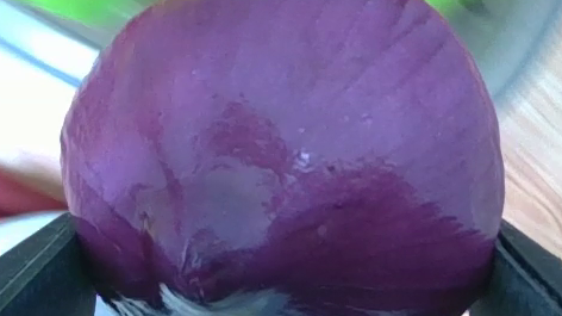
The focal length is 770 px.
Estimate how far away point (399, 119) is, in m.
0.109
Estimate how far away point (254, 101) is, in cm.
10.8
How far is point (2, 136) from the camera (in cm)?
35.9
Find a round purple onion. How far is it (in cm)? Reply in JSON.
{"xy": [286, 163], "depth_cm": 10.5}
